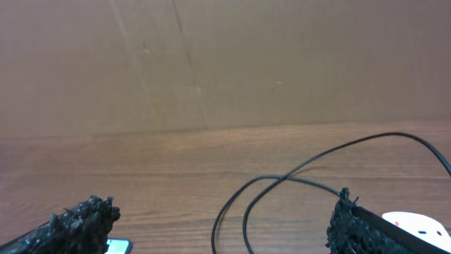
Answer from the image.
what move, relative to the hand itself, reaches the phone
(Unit: cm)

Left by 17.1 cm / down by 25.2 cm / forward by 18.1 cm.

